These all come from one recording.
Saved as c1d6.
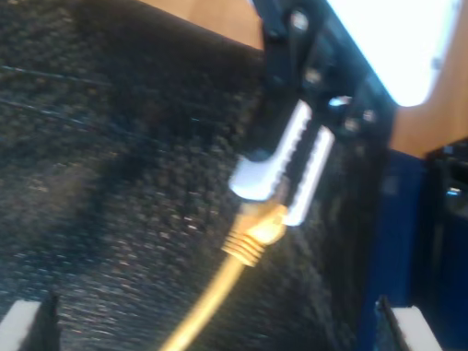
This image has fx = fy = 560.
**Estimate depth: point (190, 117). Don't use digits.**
five hundred fifty-two millimetres

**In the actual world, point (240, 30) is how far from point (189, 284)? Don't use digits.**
three hundred forty-two millimetres

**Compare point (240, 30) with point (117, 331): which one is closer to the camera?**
point (117, 331)

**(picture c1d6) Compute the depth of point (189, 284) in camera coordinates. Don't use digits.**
five hundred twenty-eight millimetres

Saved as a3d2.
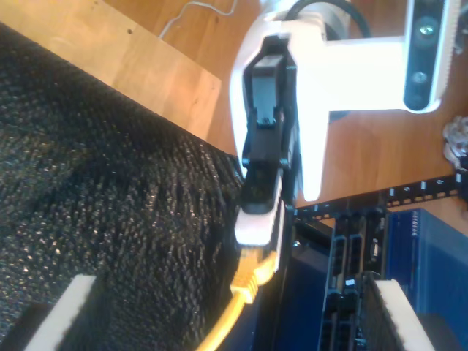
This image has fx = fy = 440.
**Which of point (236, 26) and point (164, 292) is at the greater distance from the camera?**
point (236, 26)

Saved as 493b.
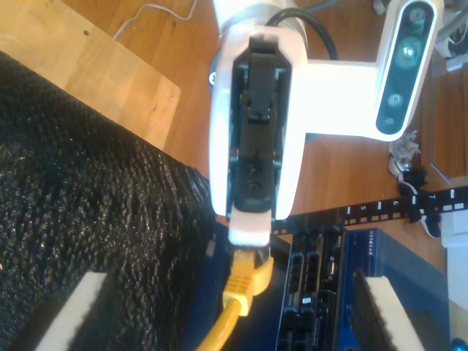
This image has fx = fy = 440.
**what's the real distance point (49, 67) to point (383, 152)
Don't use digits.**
two thousand five hundred seventy-six millimetres

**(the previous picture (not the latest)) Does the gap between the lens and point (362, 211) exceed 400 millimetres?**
yes

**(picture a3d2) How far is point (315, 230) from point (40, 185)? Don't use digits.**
four hundred thirty-nine millimetres

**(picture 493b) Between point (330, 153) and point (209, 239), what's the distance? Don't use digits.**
one thousand nine hundred four millimetres

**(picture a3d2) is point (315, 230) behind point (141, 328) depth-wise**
yes

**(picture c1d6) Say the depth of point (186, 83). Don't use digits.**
five hundred fifty-six millimetres

